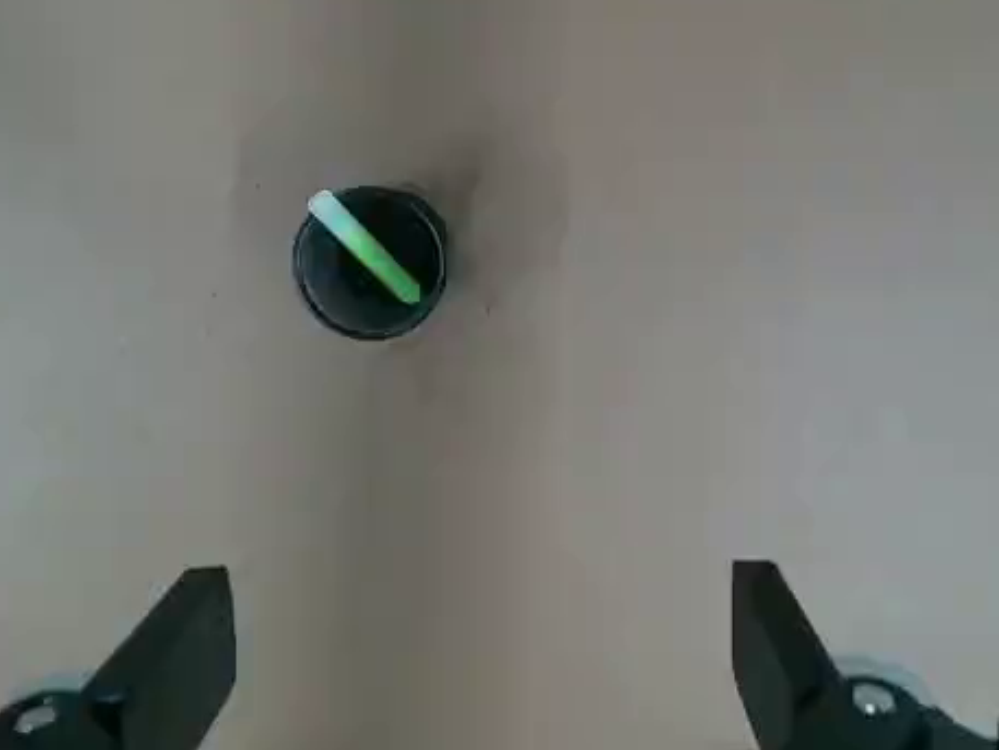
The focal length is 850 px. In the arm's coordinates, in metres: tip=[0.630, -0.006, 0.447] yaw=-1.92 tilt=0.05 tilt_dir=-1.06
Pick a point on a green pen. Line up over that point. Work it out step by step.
Green pen: pixel (326, 206)
Spot straight below the gripper: (507, 299)
Gap right in the image ~ -0.098 m
Gap up in the image ~ 0.065 m
Image right, in the arm's axes = (cos(yaw), sin(yaw)) = (cos(-1.92), sin(-1.92)) = (-0.342, -0.940)
Image up, in the arm's axes = (-sin(yaw), cos(yaw)) = (0.940, -0.342)
Move = gap right * image right + gap up * image up = -0.098 * (-0.342, -0.940) + 0.065 * (0.940, -0.342) = (0.095, 0.070) m
Goal = tip + move = (0.630, -0.006) + (0.095, 0.070) = (0.725, 0.064) m
Length of the move = sqrt(0.095**2 + 0.070**2) = 0.118 m
Already lined up (within 0.02 m)? 0.118 >= 0.02, so no
